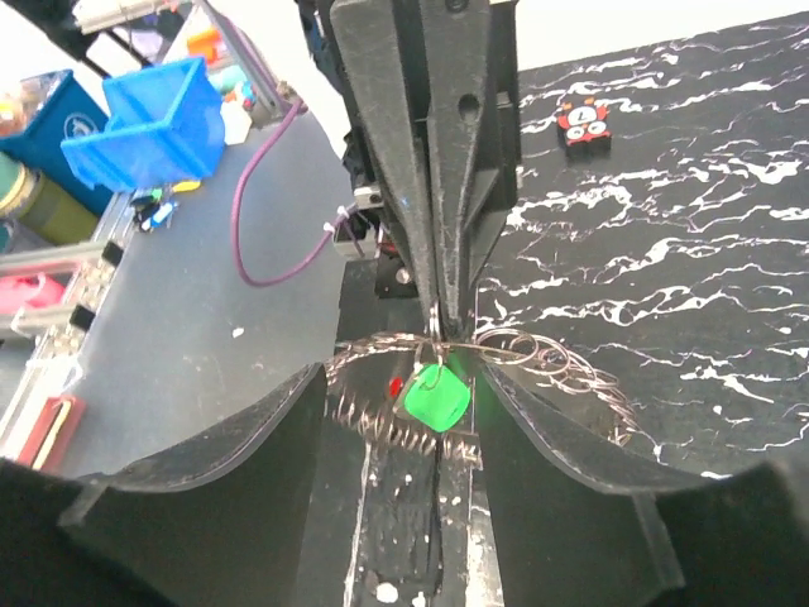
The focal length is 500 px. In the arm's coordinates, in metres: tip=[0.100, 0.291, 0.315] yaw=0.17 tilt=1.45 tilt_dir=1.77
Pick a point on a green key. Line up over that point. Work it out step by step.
Green key: at (436, 398)
Where the gripper would land: (423, 408)
Gap right in the image ≈ 0.005 m
Gap up in the image ≈ 0.003 m
Image right, in the arm's axes = (cos(yaw), sin(yaw)) = (cos(0.17), sin(0.17)) = (0.986, 0.169)
Image up, in the arm's axes = (-sin(yaw), cos(yaw)) = (-0.169, 0.986)
Move = gap right × image right + gap up × image up = 0.005 × (0.986, 0.169) + 0.003 × (-0.169, 0.986) = (0.004, 0.004) m
Target = tip + move = (0.100, 0.291) + (0.004, 0.004) = (0.104, 0.295) m
Distance to move = √(0.004² + 0.004²) = 0.006 m
Lined up to begin with (within 0.02 m)? 0.006 < 0.02, so yes
